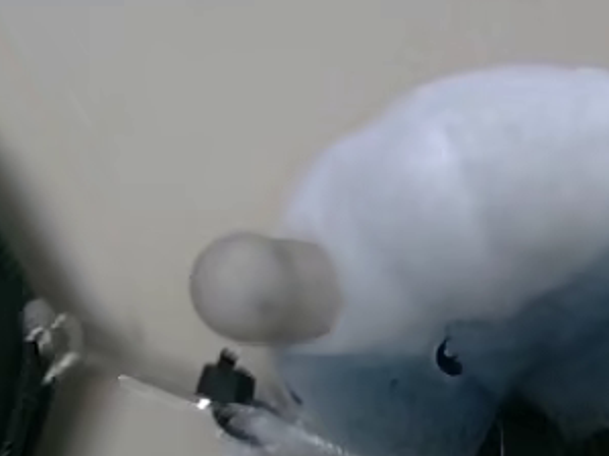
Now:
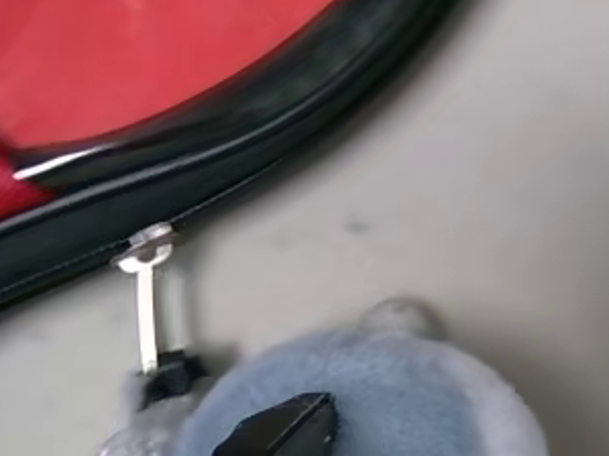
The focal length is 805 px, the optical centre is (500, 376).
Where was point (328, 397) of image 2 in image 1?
moved
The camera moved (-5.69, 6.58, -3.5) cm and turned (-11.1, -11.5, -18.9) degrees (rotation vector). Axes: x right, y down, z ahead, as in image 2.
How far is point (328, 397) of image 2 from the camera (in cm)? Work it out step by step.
In image 1: it moved, so can't triangulate
Depth by eye ~ 12.4 cm
